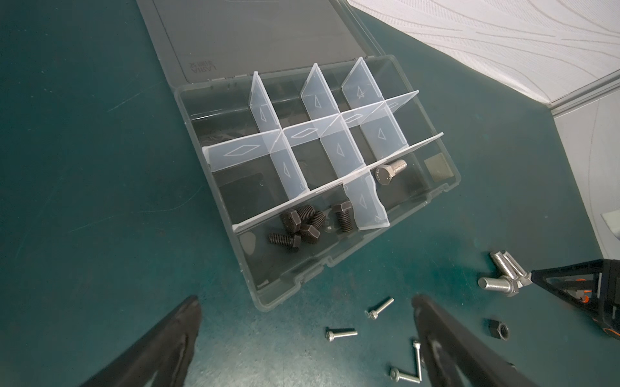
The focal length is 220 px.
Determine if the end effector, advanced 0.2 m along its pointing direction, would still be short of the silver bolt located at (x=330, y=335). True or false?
False.

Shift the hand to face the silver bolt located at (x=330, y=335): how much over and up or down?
Right: 0.025 m, then down: 0.136 m.

